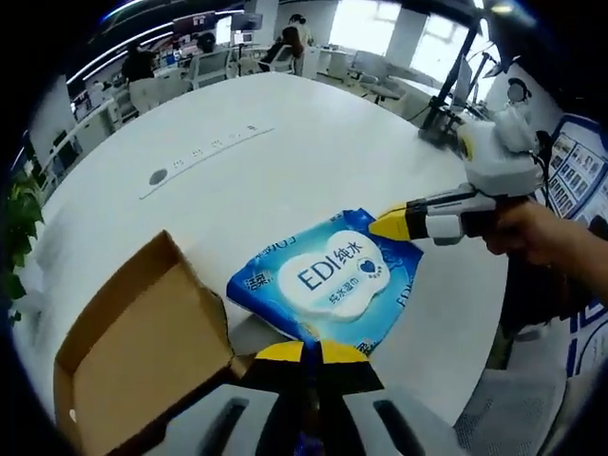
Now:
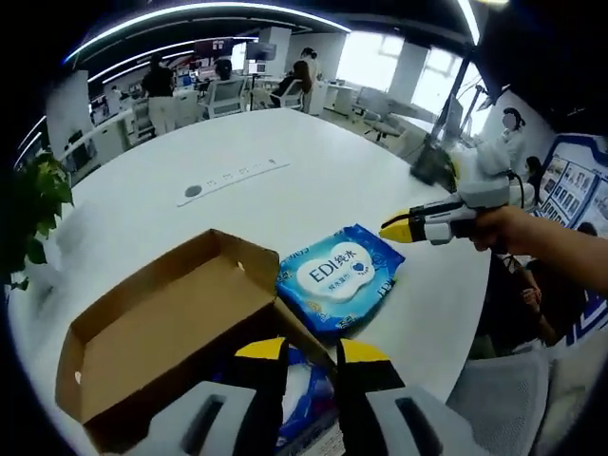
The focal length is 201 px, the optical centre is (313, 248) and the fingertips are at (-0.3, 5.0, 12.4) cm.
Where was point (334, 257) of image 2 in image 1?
[334, 252]
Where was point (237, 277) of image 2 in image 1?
[193, 306]
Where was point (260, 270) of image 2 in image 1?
[212, 311]
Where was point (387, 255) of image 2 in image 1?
[397, 250]
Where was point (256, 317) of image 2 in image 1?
[213, 380]
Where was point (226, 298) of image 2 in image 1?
[187, 338]
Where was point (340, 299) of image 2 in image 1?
[347, 317]
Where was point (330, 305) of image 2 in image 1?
[330, 326]
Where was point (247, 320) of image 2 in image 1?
[207, 382]
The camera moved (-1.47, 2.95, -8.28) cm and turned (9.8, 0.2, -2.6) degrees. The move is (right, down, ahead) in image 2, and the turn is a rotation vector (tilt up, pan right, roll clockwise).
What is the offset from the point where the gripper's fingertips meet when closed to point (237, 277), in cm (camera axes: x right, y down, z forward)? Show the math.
Same point in image 1: (193, 306)
Lens distortion: too large to triangulate
Estimated depth ≈ 20.3 cm
Right of the camera ≈ -8.1 cm
Down from the camera ≈ 3.2 cm
Offset = (right, down, depth) - fingertips = (-8.1, 3.2, 20.3) - (-0.3, 5.0, 12.4) = (-7.8, -1.8, 7.9) cm
Would closing now pinch that exact spot? no
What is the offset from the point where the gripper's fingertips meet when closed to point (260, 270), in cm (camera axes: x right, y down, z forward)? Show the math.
Same point in image 1: (212, 311)
Lens distortion: noticeable, but triangulation still works here
Without the rotation = (212, 311) rotated by (-9.8, -0.2, 2.6) degrees = (200, 346)
Shift in y = 346 - 270 = 76 px
Pixels from centre = 346 - 248 = 98 px
Depth = (focal length · move down - pixels from centre · move ahead) / shift = (201 · 2.95 - 98 · (-8.28)) / 76 = (592.95 - (-811.44)) / 76 = 1404.39 / 76 = 18.5 cm
Right of the camera ≈ -5.0 cm
Down from the camera ≈ 2.1 cm
Offset = (right, down, depth) - fingertips = (-5.0, 2.1, 18.5) - (-0.3, 5.0, 12.4) = (-4.7, -2.9, 6.1) cm
Would closing now pinch that exact spot? no
